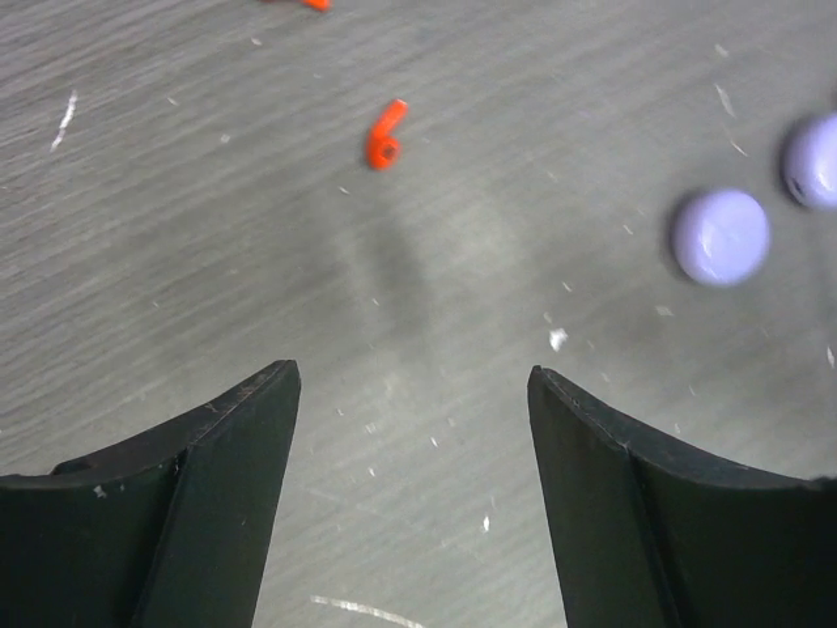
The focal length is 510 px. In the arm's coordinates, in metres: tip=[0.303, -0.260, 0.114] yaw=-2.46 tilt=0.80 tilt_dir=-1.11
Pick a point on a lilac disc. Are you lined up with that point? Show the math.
Lilac disc: pixel (722, 229)
Where the gripper would land if lowered straight down: (367, 329)
Error right in the picture ≈ 0.175 m
Error up in the picture ≈ 0.051 m
Picture right, in the arm's axes = (cos(yaw), sin(yaw)) = (cos(-2.46), sin(-2.46)) = (-0.777, -0.630)
Picture up, in the arm's axes = (-sin(yaw), cos(yaw)) = (0.630, -0.777)
Move = error right × picture right + error up × picture up = 0.175 × (-0.777, -0.630) + 0.051 × (0.630, -0.777) = (-0.104, -0.150) m
Goal = tip + move = (0.303, -0.260) + (-0.104, -0.150) = (0.199, -0.410) m
Distance to move = √((-0.104)² + (-0.150)²) = 0.183 m
Lined up (within 0.02 m)? 0.183 ≥ 0.02, so no
